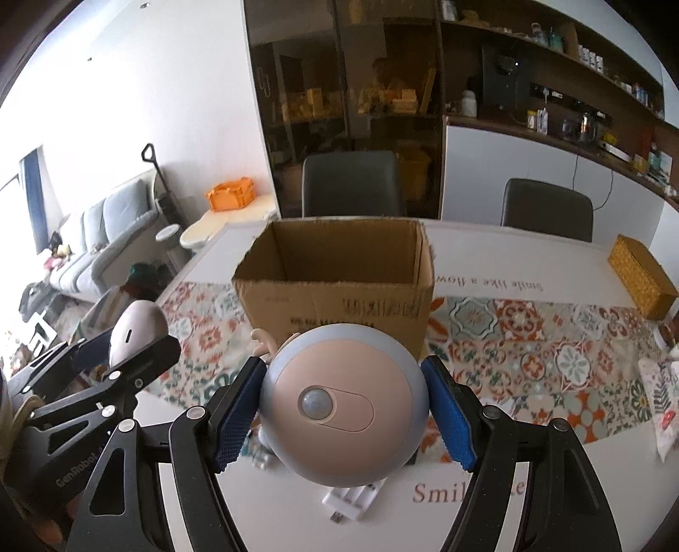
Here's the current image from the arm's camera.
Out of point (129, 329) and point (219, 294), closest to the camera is point (129, 329).
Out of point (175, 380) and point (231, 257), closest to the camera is point (175, 380).
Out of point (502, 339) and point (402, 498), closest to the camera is point (402, 498).
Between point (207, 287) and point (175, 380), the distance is 24 cm.
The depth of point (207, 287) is 54 cm.
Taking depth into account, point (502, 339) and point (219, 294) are 55 cm apart.
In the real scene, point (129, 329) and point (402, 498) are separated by 30 cm, point to point.
